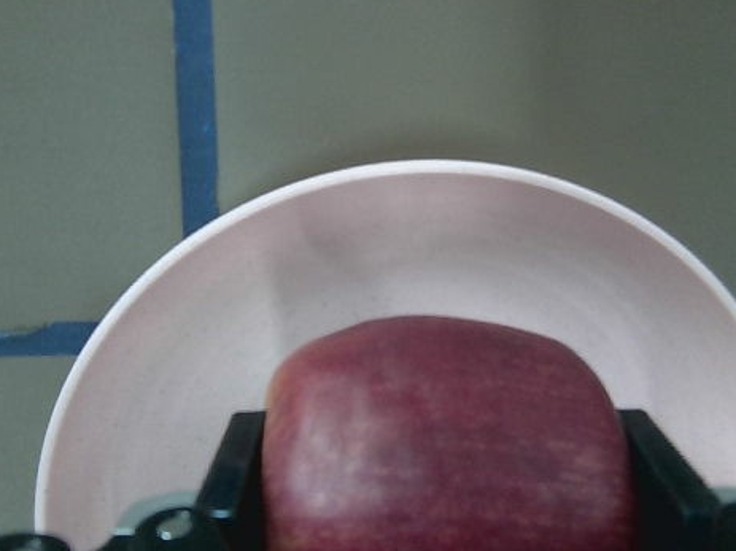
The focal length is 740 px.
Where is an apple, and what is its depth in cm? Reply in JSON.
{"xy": [447, 491], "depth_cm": 11.9}
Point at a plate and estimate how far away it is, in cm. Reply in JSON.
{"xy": [519, 248], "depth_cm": 19.2}
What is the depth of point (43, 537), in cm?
10.6
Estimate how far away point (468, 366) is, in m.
0.134
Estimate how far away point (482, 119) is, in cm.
19.9
